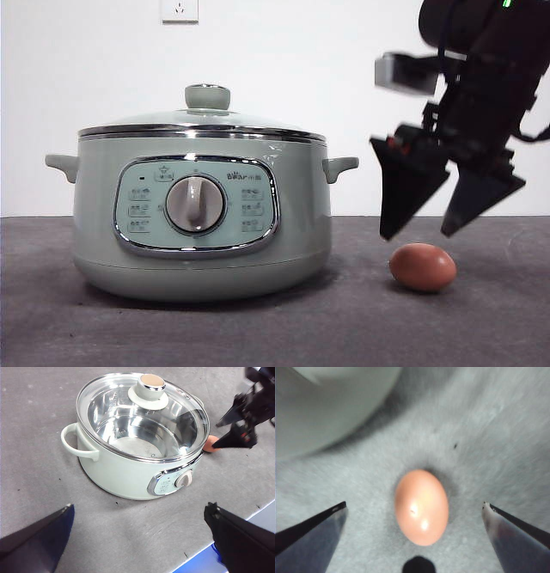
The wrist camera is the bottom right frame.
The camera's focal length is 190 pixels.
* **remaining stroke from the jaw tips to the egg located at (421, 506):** 14 mm
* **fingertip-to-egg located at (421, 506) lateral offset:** 5 mm right
